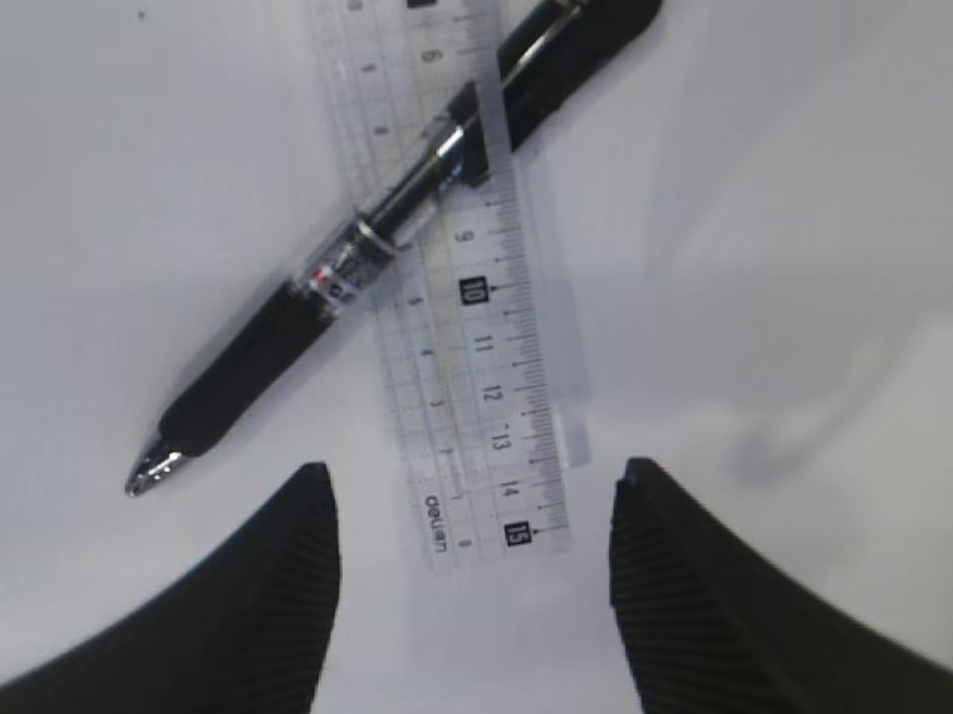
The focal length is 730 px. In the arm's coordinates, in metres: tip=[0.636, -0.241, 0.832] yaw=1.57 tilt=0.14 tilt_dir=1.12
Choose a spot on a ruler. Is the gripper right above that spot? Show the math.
Ruler: pixel (469, 284)
Going straight down, the gripper lands at: (449, 385)
Gap right in the image ≈ 0.005 m
Gap up in the image ≈ 0.020 m
Image right, in the arm's axes = (cos(yaw), sin(yaw)) = (cos(1.57), sin(1.57)) = (0.001, 1.000)
Image up, in the arm's axes = (-sin(yaw), cos(yaw)) = (-1.000, 0.001)
Move = gap right × image right + gap up × image up = 0.005 × (0.001, 1.000) + 0.020 × (-1.000, 0.001) = (-0.020, 0.005) m
New position = tip + move = (0.636, -0.241) + (-0.020, 0.005) = (0.616, -0.236) m
Distance to move = √((-0.020)² + 0.005²) = 0.021 m
Lined up (within 0.02 m)? 0.021 ≥ 0.02, so no
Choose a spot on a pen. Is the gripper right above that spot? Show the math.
Pen: pixel (396, 222)
Going straight down, the gripper lands at: (449, 385)
Gap right in the image ≈ -0.009 m
Gap up in the image ≈ 0.034 m
Image right, in the arm's axes = (cos(yaw), sin(yaw)) = (cos(1.57), sin(1.57)) = (0.001, 1.000)
Image up, in the arm's axes = (-sin(yaw), cos(yaw)) = (-1.000, 0.001)
Move = gap right × image right + gap up × image up = -0.009 × (0.001, 1.000) + 0.034 × (-1.000, 0.001) = (-0.034, -0.009) m
New position = tip + move = (0.636, -0.241) + (-0.034, -0.009) = (0.602, -0.250) m
Distance to move = √((-0.034)² + (-0.009)²) = 0.035 m
Lined up (within 0.02 m)? 0.035 ≥ 0.02, so no
